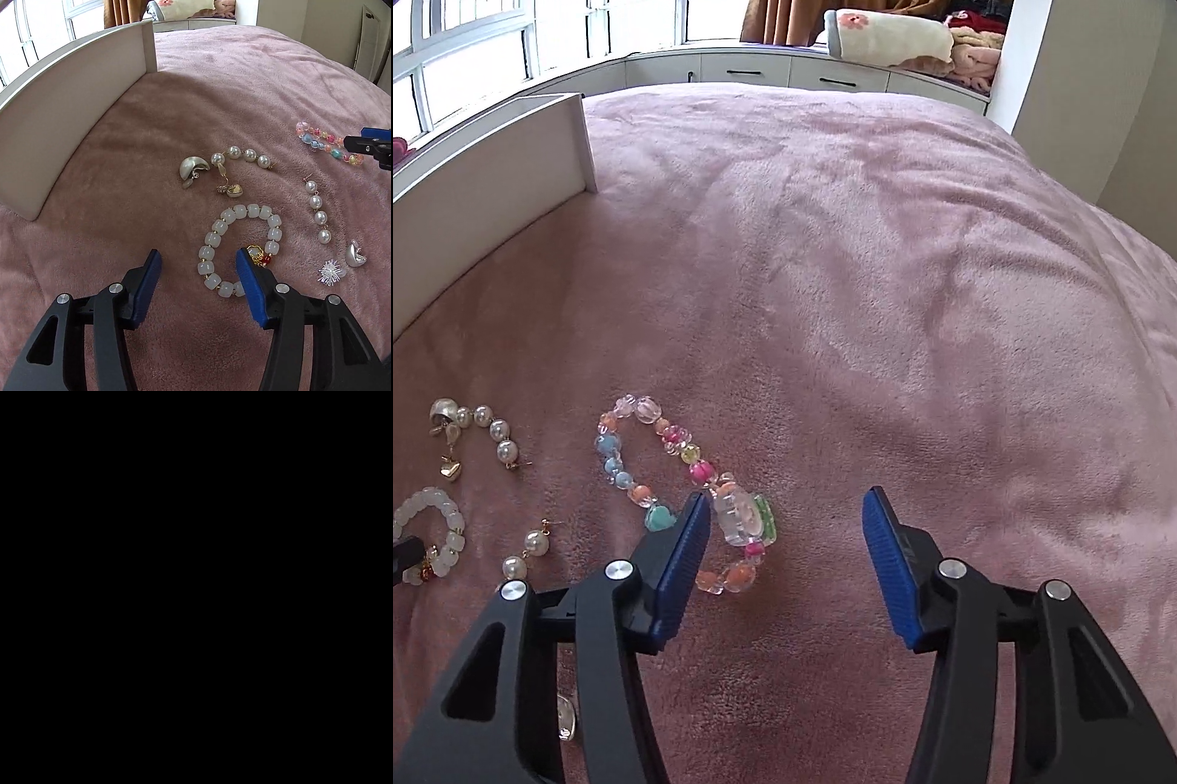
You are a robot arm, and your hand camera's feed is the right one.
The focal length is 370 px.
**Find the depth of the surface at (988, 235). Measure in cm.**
about 19.5 cm

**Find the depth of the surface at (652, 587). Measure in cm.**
about 7.0 cm

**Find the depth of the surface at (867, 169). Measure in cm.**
about 26.0 cm

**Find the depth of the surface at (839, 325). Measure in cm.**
about 18.0 cm

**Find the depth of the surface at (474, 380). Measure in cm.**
about 16.0 cm

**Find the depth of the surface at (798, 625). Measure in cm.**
about 11.1 cm

